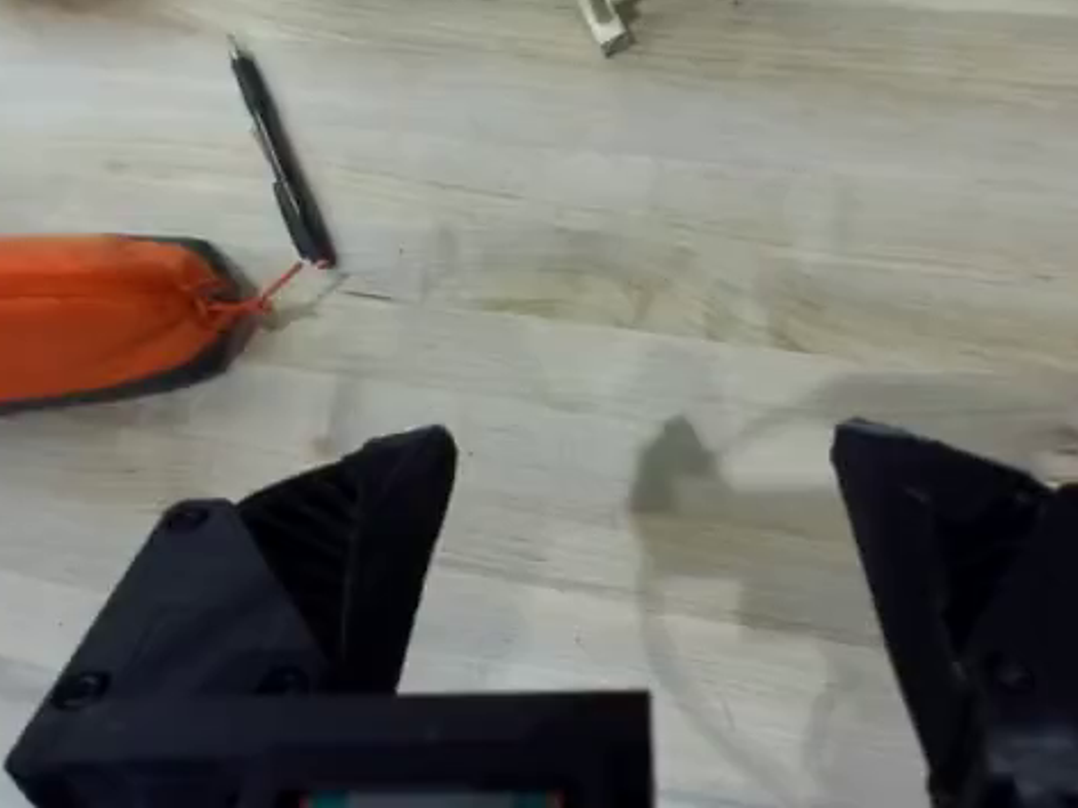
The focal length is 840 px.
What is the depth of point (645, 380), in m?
0.423
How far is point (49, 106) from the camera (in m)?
0.489
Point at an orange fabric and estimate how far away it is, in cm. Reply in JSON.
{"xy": [42, 318], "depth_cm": 38.7}
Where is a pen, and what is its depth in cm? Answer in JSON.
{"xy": [291, 188], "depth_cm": 45.3}
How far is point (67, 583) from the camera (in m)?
0.462
